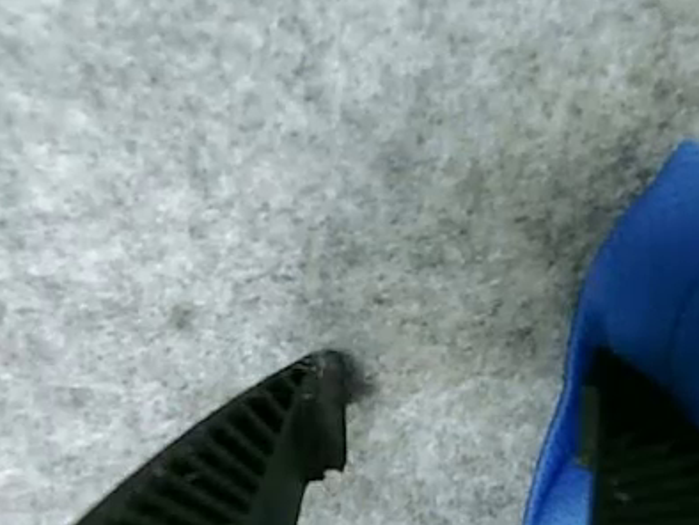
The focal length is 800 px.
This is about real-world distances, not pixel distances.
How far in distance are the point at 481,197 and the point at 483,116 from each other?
11mm

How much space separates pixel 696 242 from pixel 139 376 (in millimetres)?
80

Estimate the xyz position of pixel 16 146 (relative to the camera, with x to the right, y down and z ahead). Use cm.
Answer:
(-4.3, -1.5, 10.6)

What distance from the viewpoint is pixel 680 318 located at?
0.360 feet

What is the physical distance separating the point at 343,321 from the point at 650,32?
0.184 ft

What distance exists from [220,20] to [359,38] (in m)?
0.017

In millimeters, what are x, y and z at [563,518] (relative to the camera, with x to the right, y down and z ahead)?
(32, 38, 120)

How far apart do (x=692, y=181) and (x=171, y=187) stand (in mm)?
69

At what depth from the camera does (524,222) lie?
4.32 inches

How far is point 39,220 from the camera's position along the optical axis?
110 millimetres

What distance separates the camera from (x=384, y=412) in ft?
0.399

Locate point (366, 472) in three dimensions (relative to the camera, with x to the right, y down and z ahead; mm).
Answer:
(3, 33, 126)

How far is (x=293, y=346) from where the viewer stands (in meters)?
0.118

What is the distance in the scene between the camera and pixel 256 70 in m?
0.102

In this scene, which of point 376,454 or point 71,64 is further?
point 376,454

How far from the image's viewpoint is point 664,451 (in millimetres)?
97

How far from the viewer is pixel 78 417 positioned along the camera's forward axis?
12.2cm

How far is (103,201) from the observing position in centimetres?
10.9

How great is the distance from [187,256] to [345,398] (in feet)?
0.100

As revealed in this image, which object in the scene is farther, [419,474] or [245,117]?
[419,474]
